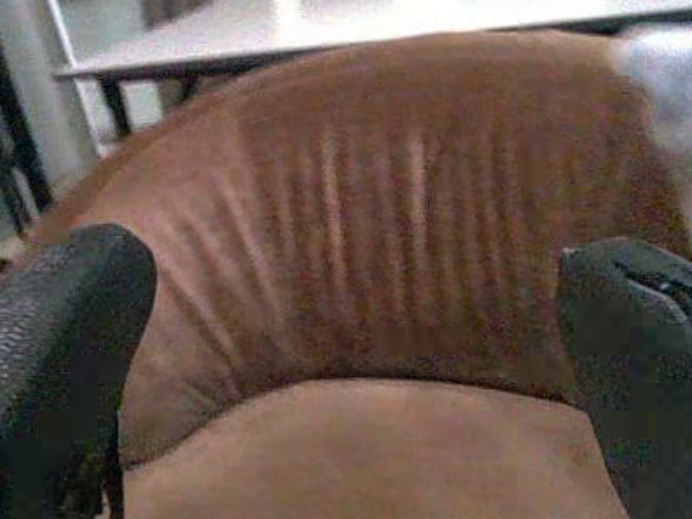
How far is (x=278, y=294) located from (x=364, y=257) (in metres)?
0.111

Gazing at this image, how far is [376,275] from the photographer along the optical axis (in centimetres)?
81.1

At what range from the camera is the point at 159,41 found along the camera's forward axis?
1.209 metres

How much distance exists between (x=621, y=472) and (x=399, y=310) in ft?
2.386

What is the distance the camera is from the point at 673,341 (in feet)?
0.249

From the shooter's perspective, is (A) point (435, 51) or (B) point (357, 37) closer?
(A) point (435, 51)

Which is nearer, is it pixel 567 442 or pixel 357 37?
pixel 567 442

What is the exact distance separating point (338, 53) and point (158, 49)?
41.2cm

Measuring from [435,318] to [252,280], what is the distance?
0.697ft

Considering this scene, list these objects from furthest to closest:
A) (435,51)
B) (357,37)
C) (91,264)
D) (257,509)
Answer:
(357,37) > (435,51) > (257,509) > (91,264)

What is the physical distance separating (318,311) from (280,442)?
154 millimetres

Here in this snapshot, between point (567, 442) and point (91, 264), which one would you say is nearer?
point (91, 264)

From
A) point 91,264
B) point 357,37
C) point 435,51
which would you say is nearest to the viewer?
point 91,264

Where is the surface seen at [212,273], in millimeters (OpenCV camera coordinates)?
(-154, 16, 812)

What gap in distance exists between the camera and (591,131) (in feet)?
2.320

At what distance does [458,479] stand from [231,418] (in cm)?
28.3

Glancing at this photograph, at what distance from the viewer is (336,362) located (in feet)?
2.849

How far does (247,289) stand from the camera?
2.715ft

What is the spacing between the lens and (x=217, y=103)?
0.851 m

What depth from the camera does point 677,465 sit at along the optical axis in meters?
0.076

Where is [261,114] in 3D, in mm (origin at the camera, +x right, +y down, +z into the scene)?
(-101, -171, 834)

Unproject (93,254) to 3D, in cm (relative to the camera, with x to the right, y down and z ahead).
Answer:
(-3.1, -0.1, 8.5)

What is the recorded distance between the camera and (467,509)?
654 mm
